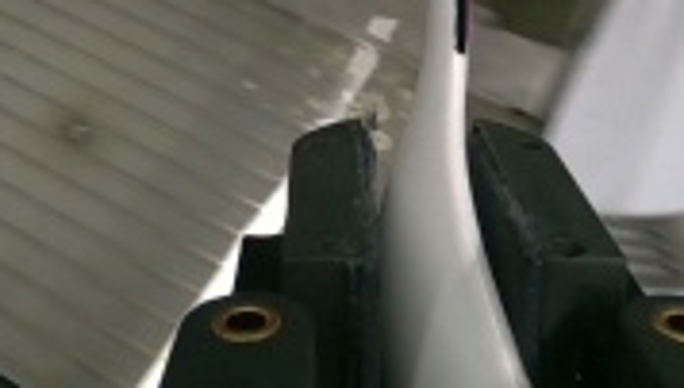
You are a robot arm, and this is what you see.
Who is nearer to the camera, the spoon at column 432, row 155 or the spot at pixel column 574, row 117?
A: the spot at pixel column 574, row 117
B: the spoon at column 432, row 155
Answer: B
